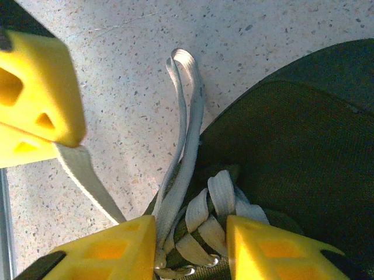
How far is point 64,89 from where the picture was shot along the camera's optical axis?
0.075 metres

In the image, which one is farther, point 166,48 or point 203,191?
point 166,48

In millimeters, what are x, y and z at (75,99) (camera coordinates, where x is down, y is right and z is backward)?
(-16, -41, -84)

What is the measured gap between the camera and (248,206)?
9.1cm

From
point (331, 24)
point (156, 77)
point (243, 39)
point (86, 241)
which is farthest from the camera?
point (156, 77)

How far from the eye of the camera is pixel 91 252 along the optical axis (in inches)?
2.66

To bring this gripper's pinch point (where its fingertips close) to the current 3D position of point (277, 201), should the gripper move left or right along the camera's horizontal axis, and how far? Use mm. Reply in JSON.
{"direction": "right", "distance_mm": 36}

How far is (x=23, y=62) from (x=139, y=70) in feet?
0.488

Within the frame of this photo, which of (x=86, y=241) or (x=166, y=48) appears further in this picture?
(x=166, y=48)

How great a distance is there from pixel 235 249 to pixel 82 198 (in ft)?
0.560

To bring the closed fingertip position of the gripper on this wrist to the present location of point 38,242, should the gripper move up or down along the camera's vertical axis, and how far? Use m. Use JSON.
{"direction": "down", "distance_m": 0.063}

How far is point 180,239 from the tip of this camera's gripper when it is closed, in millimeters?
9

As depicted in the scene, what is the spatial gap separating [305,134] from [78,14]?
11.07 inches

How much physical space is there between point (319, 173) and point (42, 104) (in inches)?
4.21

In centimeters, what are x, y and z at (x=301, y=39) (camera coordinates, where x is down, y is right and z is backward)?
(-6.8, 7.5, -15.0)

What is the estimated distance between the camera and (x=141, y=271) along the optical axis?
2.68 inches

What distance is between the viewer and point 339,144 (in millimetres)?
97

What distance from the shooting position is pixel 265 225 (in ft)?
0.257

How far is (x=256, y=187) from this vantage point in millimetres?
104

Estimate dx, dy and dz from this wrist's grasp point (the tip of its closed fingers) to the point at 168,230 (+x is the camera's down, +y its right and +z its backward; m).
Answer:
(0.002, -0.010, -0.003)

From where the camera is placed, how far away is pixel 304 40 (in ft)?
0.488

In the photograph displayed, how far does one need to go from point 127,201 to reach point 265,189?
0.394 ft

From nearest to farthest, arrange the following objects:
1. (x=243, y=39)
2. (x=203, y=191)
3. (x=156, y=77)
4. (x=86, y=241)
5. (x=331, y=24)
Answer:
(x=86, y=241), (x=203, y=191), (x=331, y=24), (x=243, y=39), (x=156, y=77)

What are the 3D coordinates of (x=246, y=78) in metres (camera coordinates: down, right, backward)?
(-0.045, 0.041, -0.161)

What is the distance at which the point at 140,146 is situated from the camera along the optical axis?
0.620 feet

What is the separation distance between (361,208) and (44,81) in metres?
0.120
